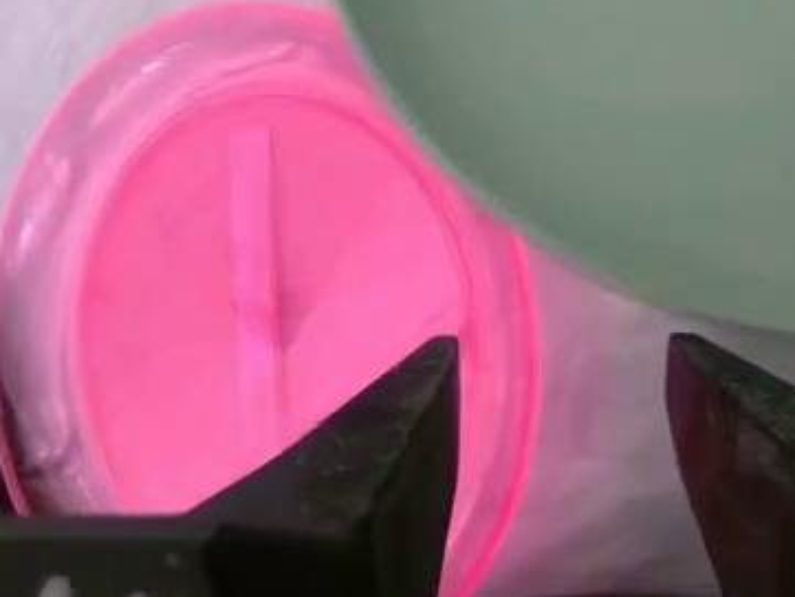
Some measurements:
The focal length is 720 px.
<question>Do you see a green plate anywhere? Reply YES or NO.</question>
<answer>YES</answer>
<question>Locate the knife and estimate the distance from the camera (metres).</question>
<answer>not in view</answer>
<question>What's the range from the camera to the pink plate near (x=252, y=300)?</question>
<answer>0.171 meters</answer>
